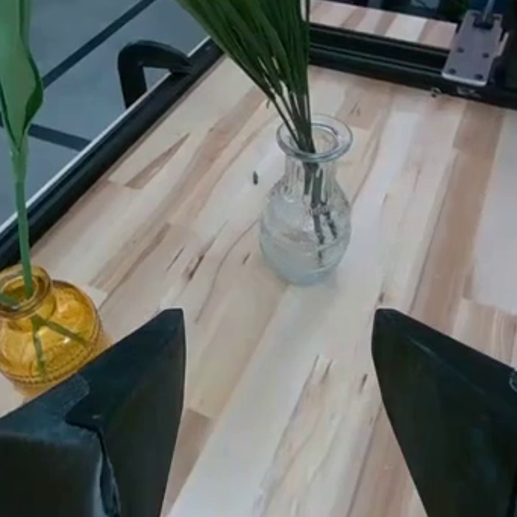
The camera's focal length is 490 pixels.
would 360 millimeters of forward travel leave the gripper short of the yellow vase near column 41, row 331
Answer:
no
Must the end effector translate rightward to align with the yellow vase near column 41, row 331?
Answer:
no
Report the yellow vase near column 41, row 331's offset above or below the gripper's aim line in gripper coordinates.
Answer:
down by 81 millimeters
